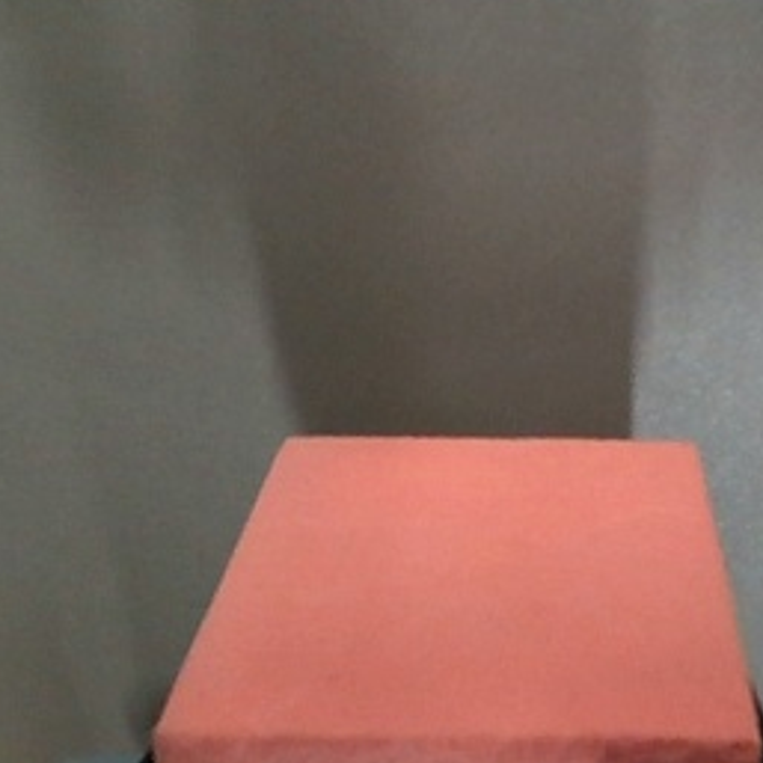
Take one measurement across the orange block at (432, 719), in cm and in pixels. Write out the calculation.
Real size ≈ 6.1 cm
Edge pixels: (161, 719), (752, 719)
Size in pixels = 752 − 161 = 591 px
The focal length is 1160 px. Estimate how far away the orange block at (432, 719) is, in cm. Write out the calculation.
Depth = focal length × real size / size in pixels = 1160 × 6.1 / 591 = 12.0 cm
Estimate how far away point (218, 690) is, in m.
0.120
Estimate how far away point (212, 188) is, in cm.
20.8
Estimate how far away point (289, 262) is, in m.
0.211
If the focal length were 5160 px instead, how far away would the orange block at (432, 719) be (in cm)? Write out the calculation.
Depth = focal length × real size / size in pixels = 5160 × 6.1 / 591 = 53.3 cm
